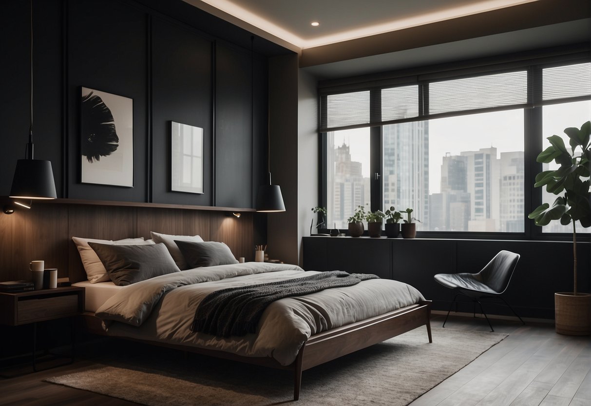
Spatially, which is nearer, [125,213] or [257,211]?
[125,213]

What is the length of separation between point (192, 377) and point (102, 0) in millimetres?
3270

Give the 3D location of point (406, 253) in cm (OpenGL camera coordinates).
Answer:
(128, -57, -615)

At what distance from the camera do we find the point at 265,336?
10.2ft

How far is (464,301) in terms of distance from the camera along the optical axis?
588 centimetres

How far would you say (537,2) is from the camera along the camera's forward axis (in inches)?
204

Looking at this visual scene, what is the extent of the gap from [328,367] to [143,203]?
225 centimetres

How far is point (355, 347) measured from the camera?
3635 mm

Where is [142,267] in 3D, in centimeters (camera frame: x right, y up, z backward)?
(-119, -50, -416)

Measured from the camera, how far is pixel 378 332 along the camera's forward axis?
390 centimetres

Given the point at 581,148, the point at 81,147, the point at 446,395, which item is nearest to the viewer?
the point at 446,395

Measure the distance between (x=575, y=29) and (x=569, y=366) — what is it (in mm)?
3292

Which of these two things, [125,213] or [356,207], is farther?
[356,207]

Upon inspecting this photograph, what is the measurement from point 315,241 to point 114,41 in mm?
3255

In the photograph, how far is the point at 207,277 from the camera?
13.4 ft

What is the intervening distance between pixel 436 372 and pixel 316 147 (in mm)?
3974

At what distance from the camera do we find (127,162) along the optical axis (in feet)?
15.7

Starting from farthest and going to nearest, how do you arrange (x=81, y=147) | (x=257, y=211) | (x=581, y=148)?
1. (x=257, y=211)
2. (x=581, y=148)
3. (x=81, y=147)

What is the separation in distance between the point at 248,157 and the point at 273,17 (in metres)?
1.61

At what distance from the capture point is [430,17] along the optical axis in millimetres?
5812

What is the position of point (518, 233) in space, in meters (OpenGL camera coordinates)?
(2.45, -0.34, -5.88)

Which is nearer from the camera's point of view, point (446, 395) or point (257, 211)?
point (446, 395)

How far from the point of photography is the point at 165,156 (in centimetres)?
526
